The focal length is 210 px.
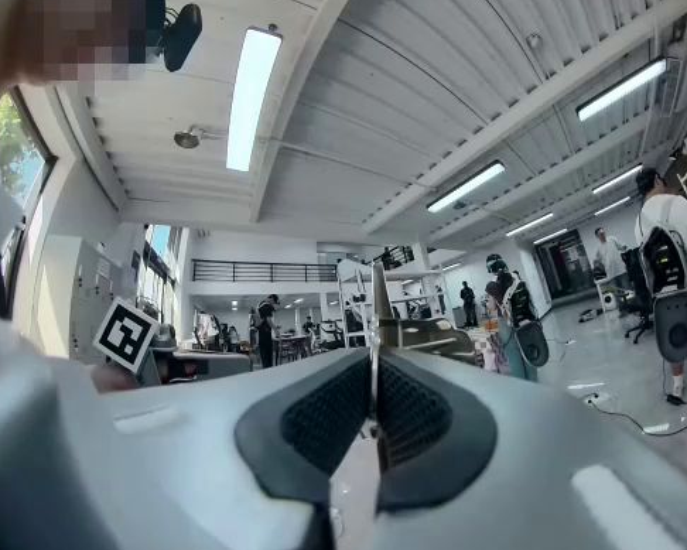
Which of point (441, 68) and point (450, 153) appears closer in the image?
point (441, 68)

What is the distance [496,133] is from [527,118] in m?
0.36

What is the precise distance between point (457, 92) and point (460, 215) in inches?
115.33

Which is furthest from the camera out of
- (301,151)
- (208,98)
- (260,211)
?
(260,211)

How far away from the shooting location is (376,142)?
6.238ft

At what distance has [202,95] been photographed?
1.18 m

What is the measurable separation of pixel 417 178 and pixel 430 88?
1.35 m

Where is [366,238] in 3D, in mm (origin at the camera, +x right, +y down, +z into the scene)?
(427, -678, 3888)

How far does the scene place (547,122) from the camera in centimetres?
141.1

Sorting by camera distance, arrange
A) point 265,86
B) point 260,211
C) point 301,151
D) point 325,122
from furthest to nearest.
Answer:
point 260,211
point 301,151
point 325,122
point 265,86

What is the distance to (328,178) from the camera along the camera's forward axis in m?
2.46

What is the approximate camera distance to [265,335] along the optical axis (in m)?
4.54

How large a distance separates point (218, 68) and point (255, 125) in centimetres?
54.3

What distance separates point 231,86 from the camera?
3.814ft

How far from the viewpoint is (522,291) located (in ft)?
5.24

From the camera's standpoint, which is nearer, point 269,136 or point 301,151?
point 269,136

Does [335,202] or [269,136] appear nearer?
[269,136]

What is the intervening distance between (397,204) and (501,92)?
6.439 ft

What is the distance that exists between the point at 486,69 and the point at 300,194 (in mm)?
2518

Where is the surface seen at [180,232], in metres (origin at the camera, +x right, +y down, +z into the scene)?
(-5.573, -1.244, 6.358)

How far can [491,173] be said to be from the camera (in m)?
1.88

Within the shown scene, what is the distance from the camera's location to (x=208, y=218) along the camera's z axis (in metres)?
2.62

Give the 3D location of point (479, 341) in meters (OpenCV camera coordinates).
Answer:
(1.410, 0.750, 1.971)
